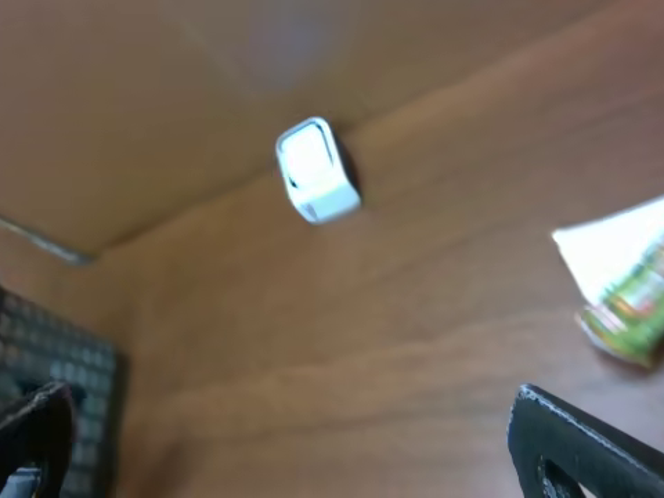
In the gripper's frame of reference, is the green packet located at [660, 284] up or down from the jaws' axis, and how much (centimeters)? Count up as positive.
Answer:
-9.8
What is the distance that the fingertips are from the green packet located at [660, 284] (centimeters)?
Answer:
38.2
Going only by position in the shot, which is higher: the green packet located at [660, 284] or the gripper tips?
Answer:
the green packet located at [660, 284]
